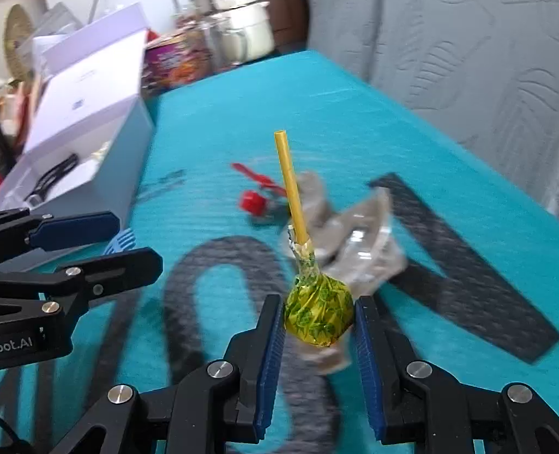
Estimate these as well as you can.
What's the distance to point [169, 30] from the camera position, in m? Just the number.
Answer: 0.978
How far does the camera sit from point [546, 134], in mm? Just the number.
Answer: 247
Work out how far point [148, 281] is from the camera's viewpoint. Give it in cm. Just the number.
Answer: 15.6
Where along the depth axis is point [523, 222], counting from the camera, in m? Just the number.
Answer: 0.165
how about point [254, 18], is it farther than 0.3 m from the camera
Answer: Yep
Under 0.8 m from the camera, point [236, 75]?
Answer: Yep
